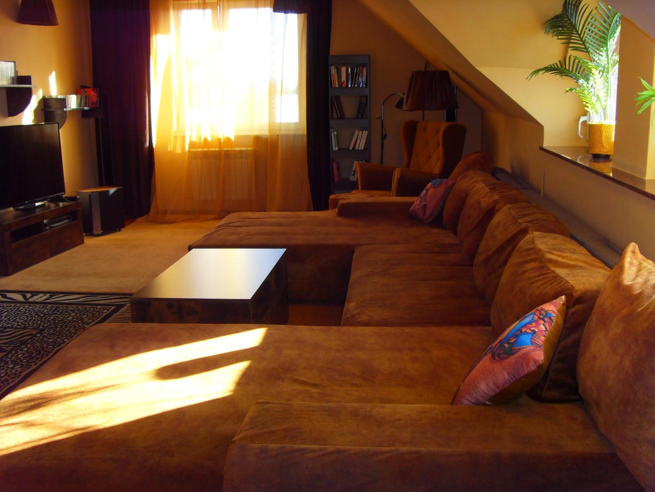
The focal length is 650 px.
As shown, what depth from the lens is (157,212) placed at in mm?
6613

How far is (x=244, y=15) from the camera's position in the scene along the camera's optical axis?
6.22 metres

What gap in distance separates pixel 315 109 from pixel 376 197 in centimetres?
221

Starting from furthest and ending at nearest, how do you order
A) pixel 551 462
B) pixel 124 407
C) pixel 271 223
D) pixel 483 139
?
pixel 483 139, pixel 271 223, pixel 124 407, pixel 551 462

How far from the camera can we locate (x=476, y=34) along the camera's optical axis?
3496 millimetres

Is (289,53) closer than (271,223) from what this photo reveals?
No

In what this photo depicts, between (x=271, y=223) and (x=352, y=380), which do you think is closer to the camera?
(x=352, y=380)

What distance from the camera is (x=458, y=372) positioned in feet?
6.15

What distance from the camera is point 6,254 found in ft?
14.5

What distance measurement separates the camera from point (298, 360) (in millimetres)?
1939

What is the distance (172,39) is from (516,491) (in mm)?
5914

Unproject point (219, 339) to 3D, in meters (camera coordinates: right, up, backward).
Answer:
(-0.35, -0.31, -2.12)

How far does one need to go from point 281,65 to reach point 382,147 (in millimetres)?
1254

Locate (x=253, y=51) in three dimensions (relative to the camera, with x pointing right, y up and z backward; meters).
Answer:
(-0.72, 1.87, -6.27)

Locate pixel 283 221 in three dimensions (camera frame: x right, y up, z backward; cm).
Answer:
(-28, 16, -414)

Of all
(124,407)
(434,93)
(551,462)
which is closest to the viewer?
(551,462)

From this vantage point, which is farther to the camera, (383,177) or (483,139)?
(483,139)

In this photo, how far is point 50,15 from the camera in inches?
202

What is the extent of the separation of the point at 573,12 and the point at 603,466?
8.05 feet

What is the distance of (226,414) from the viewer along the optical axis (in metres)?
1.62

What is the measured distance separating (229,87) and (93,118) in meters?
1.42

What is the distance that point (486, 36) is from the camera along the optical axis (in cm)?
348

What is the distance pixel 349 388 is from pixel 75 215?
13.7ft
